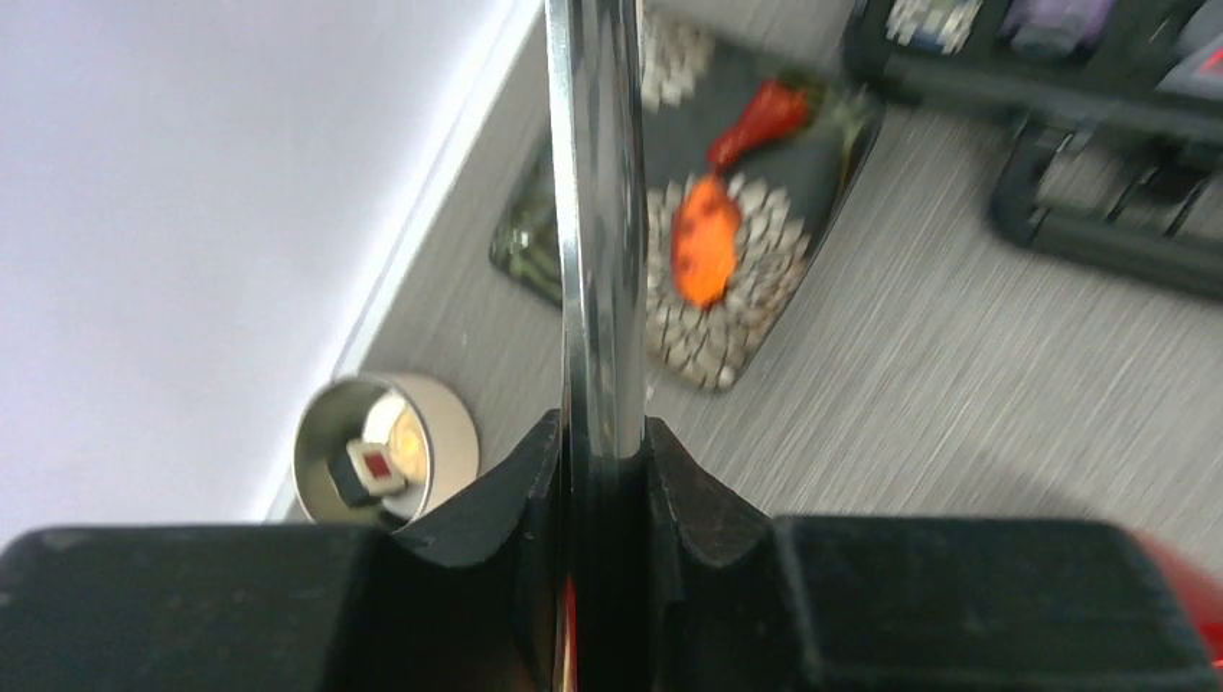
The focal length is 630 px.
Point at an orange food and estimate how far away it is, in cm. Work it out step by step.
Pixel: (707, 219)
Opposite edges: (698, 306), (711, 175)
Size in the image = sqrt((711 - 698)**2 + (306 - 175)**2) = 132 px
Real size ~ 8.0 cm
Distance = focal length * real size / size in the image = 630 * 8.0 / 132 = 38.2 cm
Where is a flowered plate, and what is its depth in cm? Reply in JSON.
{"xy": [703, 75], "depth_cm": 38.4}
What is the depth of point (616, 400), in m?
0.105
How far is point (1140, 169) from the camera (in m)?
0.299
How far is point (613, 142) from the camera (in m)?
0.109
